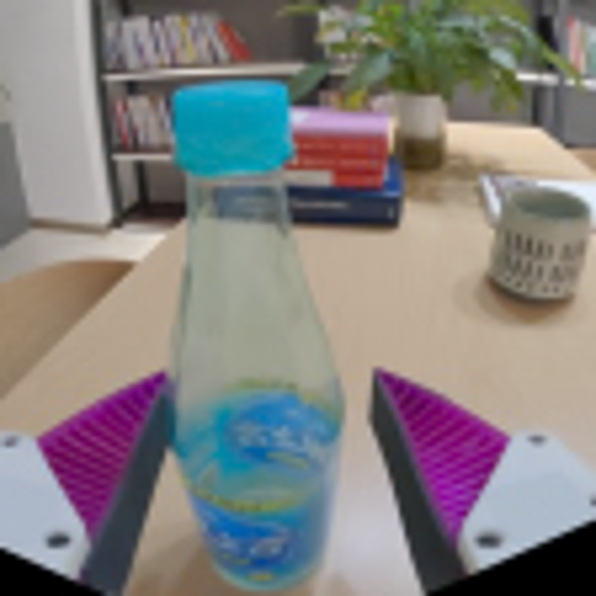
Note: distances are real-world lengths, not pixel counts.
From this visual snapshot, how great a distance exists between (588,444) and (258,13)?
2234 millimetres

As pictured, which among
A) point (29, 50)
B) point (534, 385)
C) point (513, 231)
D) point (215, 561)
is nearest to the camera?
point (215, 561)

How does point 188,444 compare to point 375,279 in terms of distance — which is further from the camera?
point 375,279

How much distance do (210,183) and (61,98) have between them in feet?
7.795

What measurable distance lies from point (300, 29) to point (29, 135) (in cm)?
156.5

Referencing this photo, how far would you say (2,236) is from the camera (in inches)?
88.01

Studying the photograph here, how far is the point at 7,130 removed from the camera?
2090 mm

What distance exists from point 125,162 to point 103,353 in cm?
233.0

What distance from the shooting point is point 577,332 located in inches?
14.54

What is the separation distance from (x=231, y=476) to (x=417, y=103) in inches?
27.84

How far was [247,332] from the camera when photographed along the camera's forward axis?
0.134 m

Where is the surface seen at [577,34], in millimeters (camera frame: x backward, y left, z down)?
(-1513, -1263, -1054)

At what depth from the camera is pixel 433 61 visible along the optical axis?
0.585m

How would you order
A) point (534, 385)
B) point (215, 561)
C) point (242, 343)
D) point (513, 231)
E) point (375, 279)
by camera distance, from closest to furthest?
point (242, 343)
point (215, 561)
point (534, 385)
point (513, 231)
point (375, 279)

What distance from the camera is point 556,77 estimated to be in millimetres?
1555

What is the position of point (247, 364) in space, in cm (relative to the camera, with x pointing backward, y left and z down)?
(-13.6, 1.4, 2.0)

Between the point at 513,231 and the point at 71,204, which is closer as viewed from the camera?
the point at 513,231

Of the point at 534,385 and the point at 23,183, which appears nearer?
the point at 534,385

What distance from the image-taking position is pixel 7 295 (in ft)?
1.636

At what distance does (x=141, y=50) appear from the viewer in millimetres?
1950

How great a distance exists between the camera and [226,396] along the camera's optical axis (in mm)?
139

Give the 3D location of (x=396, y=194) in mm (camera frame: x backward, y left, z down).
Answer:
(-548, -121, -123)

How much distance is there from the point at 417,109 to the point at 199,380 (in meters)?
0.700
